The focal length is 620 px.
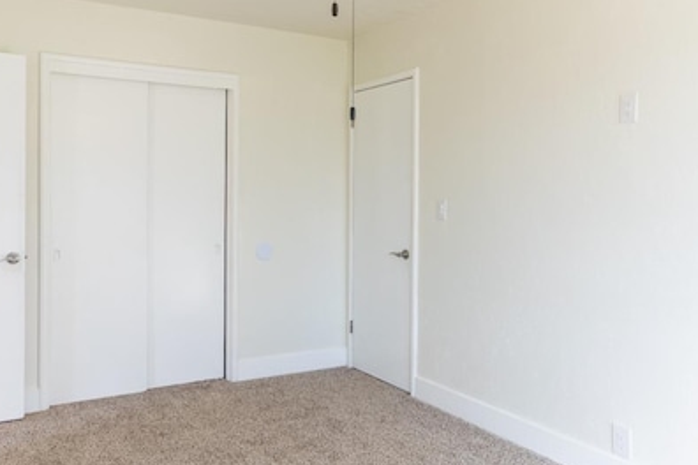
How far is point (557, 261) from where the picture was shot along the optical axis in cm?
294

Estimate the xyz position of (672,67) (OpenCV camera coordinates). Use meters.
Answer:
(1.27, -0.65, 2.43)

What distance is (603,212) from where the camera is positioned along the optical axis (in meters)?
2.72

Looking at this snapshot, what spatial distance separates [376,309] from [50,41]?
8.64ft

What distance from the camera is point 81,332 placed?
3.77 metres

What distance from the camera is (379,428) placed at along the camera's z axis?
336cm

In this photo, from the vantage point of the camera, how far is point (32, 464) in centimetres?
287

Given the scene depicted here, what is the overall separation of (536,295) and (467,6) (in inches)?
64.0

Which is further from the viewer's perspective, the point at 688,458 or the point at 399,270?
the point at 399,270

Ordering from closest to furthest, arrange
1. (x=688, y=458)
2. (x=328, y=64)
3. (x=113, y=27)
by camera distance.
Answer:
(x=688, y=458) → (x=113, y=27) → (x=328, y=64)

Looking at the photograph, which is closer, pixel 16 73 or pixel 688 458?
pixel 688 458

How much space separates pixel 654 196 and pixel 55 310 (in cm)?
324

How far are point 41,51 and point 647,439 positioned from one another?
3639 millimetres

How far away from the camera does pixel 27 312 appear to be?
3534 mm

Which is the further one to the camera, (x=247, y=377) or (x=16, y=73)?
(x=247, y=377)

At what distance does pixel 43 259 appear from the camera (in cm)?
355

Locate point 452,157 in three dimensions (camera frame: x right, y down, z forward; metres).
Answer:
(0.59, -0.44, 3.56)

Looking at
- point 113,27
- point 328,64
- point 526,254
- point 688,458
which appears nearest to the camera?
point 688,458

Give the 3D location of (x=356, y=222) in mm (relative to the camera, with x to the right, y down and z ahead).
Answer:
(55, -74, 4464)

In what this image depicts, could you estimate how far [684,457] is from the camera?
245 centimetres

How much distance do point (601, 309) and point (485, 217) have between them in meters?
0.82

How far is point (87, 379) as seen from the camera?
380 cm

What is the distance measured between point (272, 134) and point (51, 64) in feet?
4.72
